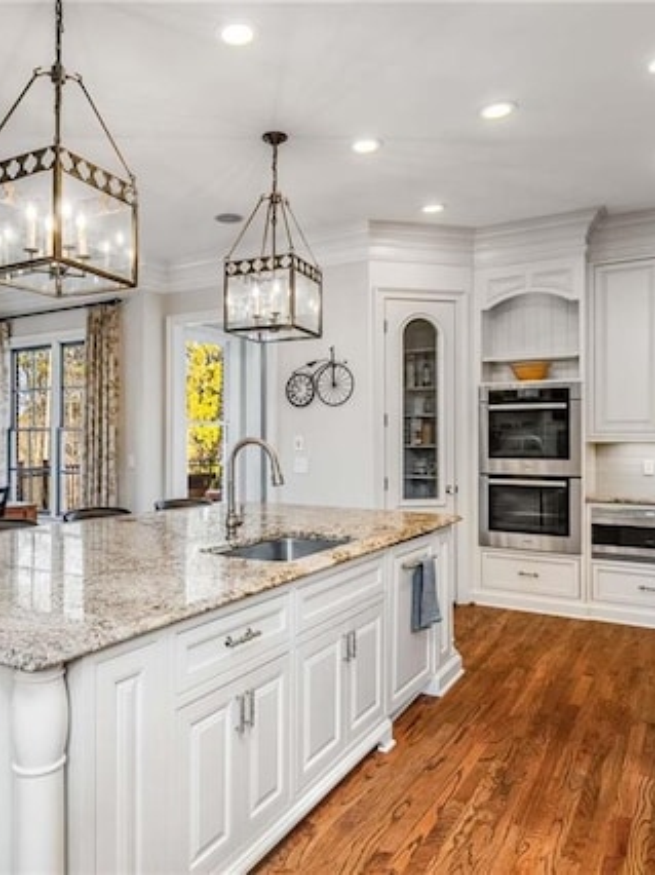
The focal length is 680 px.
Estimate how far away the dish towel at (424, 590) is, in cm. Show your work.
Endpoints: (426, 557), (426, 630)
True size ≈ 34.4 cm
Size in pixels = 630 - 557 = 73 px
Depth = focal length · true size / size in pixels = 680 · 34.4 / 73 = 320.4 cm
